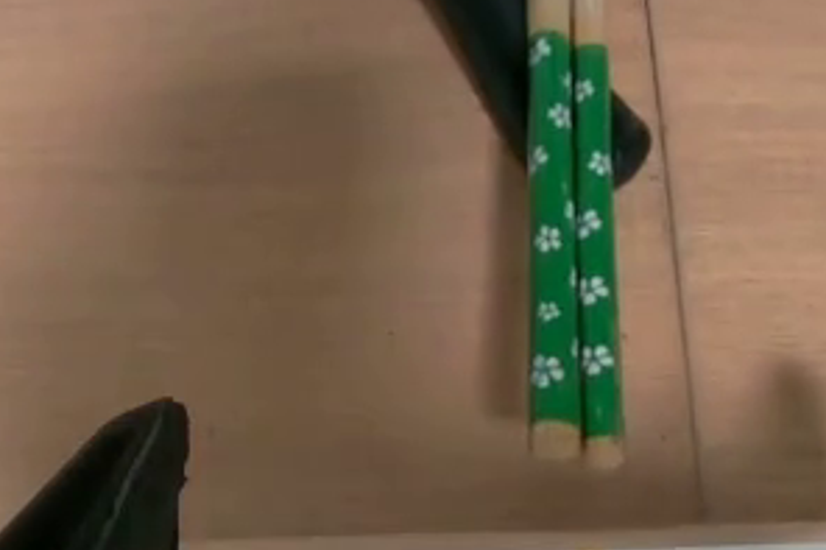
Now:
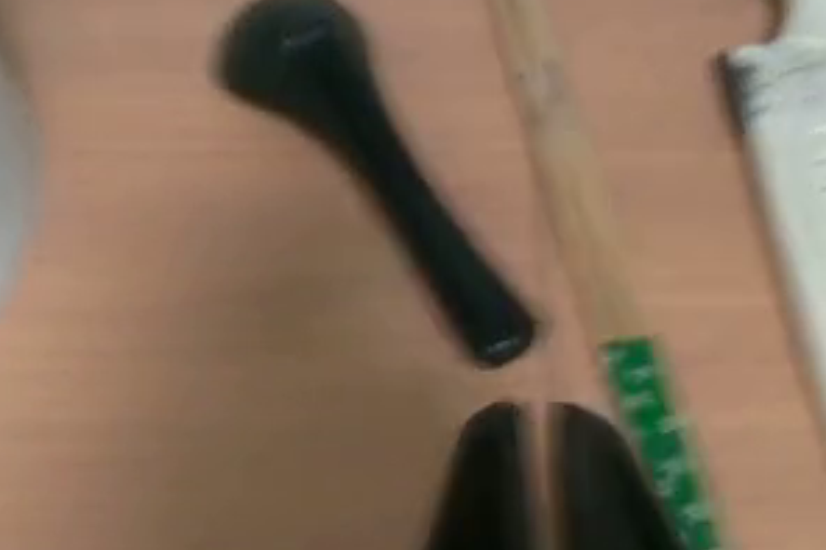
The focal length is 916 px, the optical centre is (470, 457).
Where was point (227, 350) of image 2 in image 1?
[197, 166]
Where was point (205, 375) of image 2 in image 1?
[166, 203]
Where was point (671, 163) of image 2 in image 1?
out of view
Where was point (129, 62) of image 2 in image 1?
out of view
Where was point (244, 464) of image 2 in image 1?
[226, 331]
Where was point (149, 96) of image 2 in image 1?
out of view
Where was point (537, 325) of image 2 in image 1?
[639, 130]
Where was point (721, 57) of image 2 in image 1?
out of view
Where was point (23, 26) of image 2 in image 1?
out of view
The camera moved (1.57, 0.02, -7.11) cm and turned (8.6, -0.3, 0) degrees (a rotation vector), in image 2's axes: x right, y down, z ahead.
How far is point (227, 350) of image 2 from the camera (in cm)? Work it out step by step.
In image 1: (197, 166)
Lens distortion: small
Corrected for the turn = (197, 166) rotated by (-8.6, 0.3, 0) degrees = (212, 312)
Shift in y = 312 − 350 = -38 px
Pixels from centre = 312 − 457 = -145 px
Depth = (focal length × move down − pixels from centre × move ahead) / shift = (916 × 0.02 − (-145) × (-7.11)) / (-38) = (18.32 − 1030.95) / (-38) = -1012.63 / (-38) = 26.6 cm
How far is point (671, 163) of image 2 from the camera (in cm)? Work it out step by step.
In image 1: out of view, so can't triangulate
Estimated depth ≈ 29.0 cm
